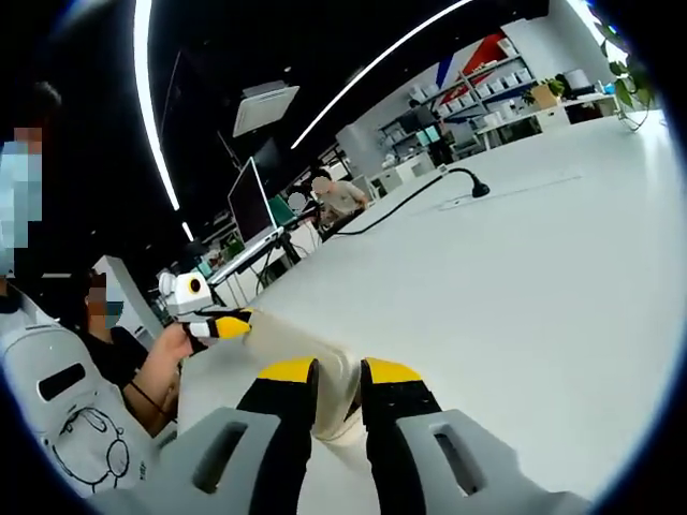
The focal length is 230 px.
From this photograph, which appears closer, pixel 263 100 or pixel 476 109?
pixel 263 100

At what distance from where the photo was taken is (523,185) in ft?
0.913

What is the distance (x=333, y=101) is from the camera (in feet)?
11.840

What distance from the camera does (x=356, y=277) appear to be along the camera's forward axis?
35.3 cm

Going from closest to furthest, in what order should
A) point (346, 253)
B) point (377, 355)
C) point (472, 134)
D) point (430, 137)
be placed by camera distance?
point (377, 355)
point (346, 253)
point (430, 137)
point (472, 134)

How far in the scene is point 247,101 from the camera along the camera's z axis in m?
2.141

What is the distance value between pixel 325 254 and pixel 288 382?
531mm

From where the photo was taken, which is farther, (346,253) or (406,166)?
(406,166)

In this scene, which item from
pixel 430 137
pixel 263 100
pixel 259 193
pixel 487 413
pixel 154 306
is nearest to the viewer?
pixel 487 413

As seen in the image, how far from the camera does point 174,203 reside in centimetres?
355.7

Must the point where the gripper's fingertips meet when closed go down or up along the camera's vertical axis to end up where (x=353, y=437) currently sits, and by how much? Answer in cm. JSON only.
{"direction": "down", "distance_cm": 5.6}

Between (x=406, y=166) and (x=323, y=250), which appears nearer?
(x=323, y=250)

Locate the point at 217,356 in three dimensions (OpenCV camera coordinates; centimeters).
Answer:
(-23.4, 19.0, 35.5)

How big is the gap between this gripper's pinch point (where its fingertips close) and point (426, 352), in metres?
0.058

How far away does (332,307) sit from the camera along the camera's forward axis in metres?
0.304

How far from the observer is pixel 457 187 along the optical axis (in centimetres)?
48.2

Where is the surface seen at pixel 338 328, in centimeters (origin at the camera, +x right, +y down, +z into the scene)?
(-0.2, 8.1, 24.6)

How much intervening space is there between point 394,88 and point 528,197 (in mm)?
5547

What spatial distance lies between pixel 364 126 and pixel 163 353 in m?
5.791

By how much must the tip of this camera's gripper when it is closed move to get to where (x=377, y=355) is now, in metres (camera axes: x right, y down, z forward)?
(0.019, 0.027, 0.047)

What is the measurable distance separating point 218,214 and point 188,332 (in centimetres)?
548.9

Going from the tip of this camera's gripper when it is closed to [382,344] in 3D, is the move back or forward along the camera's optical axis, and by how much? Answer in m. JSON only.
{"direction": "forward", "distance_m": 0.056}

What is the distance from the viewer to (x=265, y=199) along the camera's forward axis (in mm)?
615

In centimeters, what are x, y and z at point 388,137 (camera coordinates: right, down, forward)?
(110.2, -276.6, 467.6)

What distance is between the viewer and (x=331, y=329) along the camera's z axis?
0.253m

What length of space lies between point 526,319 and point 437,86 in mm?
5108

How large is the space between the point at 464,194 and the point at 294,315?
0.405m
